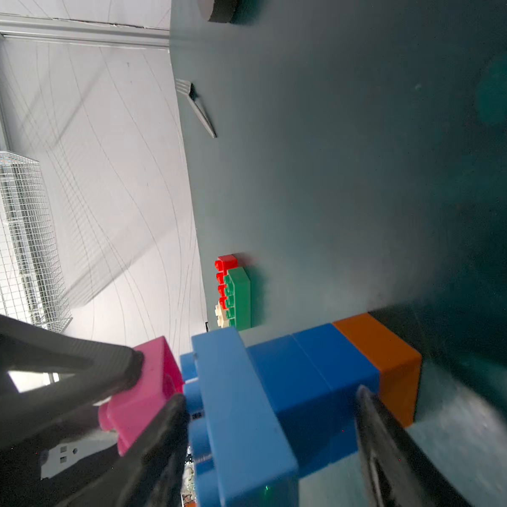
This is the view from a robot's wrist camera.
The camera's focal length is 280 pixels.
(1) On which side should I place a label so it stays clear of the orange square brick at (389,356), right or left?
A) left
B) right
Solution: A
(2) Coming at the orange square brick at (389,356) from the side opposite the long light blue brick at (236,394): is that the right or left in the camera image?
A) right
B) left
Solution: A
(3) Turning the photo upside down by spinning it 180 degrees, on which side would the pink brick at (152,381) appear, right or left?
A) left
B) right
Solution: B
(4) To switch this shot from landscape to portrait, suppose you rotate it a quarter turn to the left, counterclockwise. Would the long light blue brick at (236,394) then sit below or above the pink brick at (152,381)?
A) above
B) below
Solution: A
